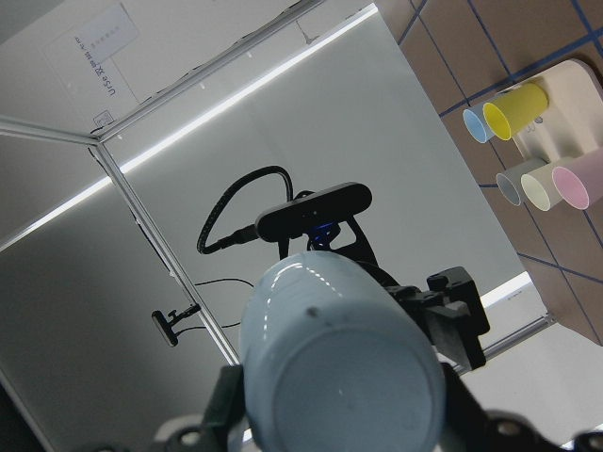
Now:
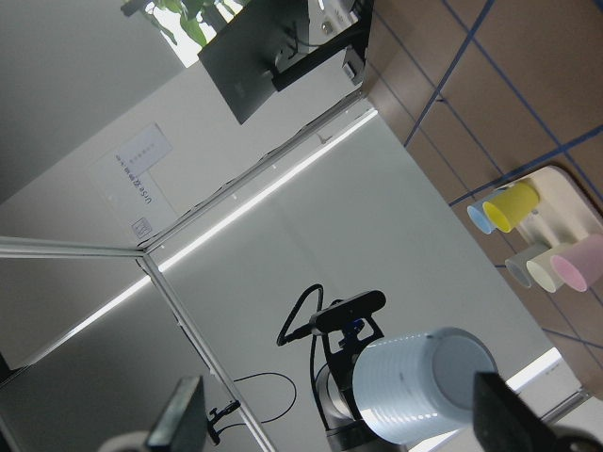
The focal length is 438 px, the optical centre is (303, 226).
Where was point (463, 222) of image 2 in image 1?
[454, 138]
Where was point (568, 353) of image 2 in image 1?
[540, 279]
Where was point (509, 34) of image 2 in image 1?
out of view
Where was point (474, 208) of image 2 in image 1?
[471, 112]
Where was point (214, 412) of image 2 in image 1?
[173, 314]
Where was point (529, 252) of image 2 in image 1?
[524, 168]
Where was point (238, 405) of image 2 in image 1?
[199, 309]
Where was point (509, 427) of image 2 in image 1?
on the gripper
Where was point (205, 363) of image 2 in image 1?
[165, 266]
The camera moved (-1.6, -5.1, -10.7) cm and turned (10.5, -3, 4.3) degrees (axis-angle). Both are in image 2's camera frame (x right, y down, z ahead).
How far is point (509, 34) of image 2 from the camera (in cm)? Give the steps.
Same point in image 1: out of view, so can't triangulate
Depth by eye ≈ 64.1 cm
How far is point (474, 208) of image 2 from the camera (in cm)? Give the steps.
Same point in image 1: (471, 112)
Lens distortion: small
Without the rotation = (471, 112) rotated by (-10.5, 3, -4.3) degrees = (486, 180)
Shift in y = 180 - 208 = -28 px
Pixels from centre = 180 - 226 = -46 px
Depth = (focal length × move down - pixels from centre × move ahead) / shift = (438 × (-5.1) - (-46) × (-10.7)) / (-28) = (-2233.8 - 492.2) / (-28) = -2726 / (-28) = 97.4 cm
